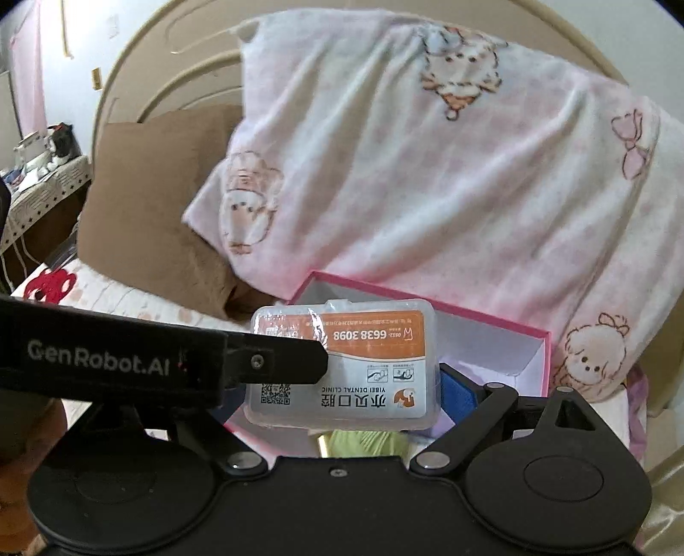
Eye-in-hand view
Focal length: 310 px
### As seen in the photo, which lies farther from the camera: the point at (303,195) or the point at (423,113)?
the point at (303,195)

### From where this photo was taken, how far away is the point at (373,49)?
25.1 cm

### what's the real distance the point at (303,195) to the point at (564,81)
31.3 cm

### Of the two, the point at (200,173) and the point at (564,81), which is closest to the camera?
the point at (564,81)

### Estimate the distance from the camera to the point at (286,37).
27.4 cm

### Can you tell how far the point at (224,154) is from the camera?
41.0 cm

